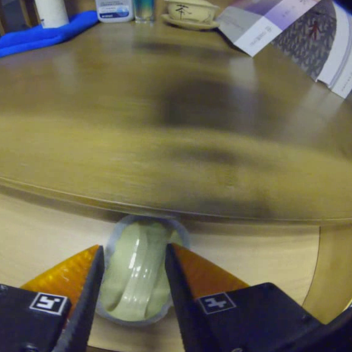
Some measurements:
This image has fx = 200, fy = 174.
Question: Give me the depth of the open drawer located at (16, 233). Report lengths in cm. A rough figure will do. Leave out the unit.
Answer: 14

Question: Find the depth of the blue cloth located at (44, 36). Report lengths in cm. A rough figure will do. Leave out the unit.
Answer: 14

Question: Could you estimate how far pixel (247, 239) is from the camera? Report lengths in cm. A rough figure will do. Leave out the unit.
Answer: 18

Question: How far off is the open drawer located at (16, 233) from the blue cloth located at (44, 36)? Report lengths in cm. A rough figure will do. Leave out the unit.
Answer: 28

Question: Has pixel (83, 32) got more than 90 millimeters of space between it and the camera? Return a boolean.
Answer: true

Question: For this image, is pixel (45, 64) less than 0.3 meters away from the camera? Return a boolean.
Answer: true

